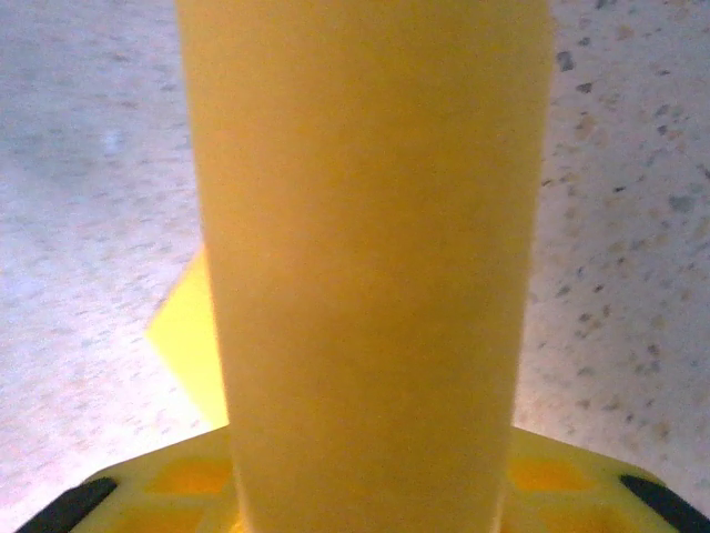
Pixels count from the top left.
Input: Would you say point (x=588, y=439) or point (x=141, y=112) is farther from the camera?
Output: point (x=141, y=112)
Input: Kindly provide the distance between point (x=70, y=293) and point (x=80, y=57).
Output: 10.5cm
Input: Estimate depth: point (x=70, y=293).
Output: 20.5cm
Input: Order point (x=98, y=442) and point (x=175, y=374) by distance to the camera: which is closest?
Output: point (x=175, y=374)
